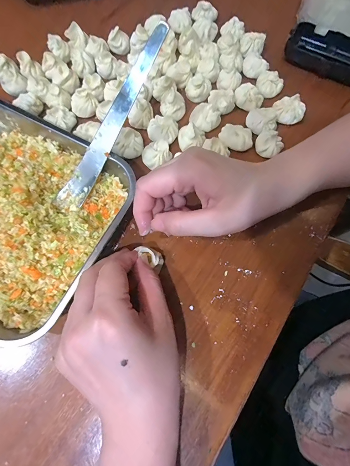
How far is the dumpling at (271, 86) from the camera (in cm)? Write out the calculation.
Edges: (261, 72), (277, 95)
Physical size ≈ 3.3 cm
Size in the image = sqrt((277 - 261)^2 + (95 - 72)^2) = 28 px
Focal length ≈ 250 px
Distance from the camera = focal length * physical size / size in the image = 250 * 3.3 / 28 = 29.5 cm
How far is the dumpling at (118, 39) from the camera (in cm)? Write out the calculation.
Edges: (118, 26), (118, 55)
Physical size ≈ 3.7 cm
Size in the image = 55 - 26 = 29 px
Distance from the camera = focal length * physical size / size in the image = 250 * 3.7 / 29 = 31.9 cm
